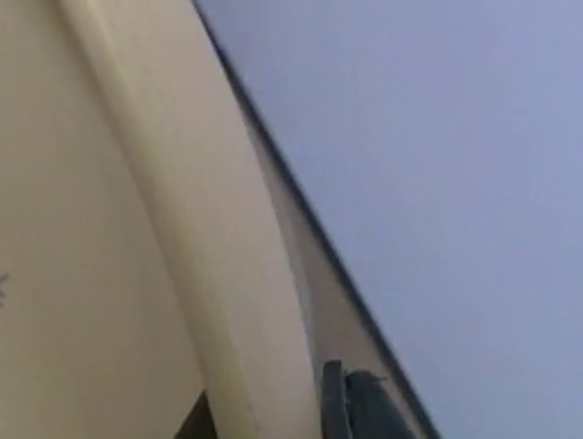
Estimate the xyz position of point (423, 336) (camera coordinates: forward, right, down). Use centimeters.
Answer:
(57.9, 8.4, 7.3)

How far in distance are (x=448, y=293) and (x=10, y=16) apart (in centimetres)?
46.9

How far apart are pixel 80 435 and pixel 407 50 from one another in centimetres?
43.2

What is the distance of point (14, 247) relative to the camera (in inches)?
5.50

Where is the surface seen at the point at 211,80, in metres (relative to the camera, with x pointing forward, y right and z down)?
(0.074, -0.007, -0.012)

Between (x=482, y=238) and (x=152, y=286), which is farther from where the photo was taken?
(x=482, y=238)

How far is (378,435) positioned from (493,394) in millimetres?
506

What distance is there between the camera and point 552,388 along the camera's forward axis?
1.768 feet

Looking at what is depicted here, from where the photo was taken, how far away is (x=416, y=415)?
569mm

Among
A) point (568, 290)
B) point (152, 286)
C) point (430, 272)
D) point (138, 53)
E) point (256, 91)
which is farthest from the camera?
point (256, 91)

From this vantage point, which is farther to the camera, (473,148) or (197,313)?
(473,148)

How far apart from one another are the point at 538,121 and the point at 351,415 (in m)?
0.45

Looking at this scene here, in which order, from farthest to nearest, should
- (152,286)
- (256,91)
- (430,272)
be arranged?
(256,91) → (430,272) → (152,286)

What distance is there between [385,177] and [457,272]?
7.4 cm

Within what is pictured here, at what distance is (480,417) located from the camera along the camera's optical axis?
22.43 inches

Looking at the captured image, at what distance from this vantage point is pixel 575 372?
528 millimetres

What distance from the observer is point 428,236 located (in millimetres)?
561

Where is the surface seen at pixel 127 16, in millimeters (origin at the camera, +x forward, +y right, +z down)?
(65, -12, -15)

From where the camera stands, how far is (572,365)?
1.733 feet

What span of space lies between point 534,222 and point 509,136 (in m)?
0.05

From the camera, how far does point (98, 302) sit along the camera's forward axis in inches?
5.13

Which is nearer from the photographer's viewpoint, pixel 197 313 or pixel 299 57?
pixel 197 313

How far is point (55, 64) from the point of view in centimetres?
11.8
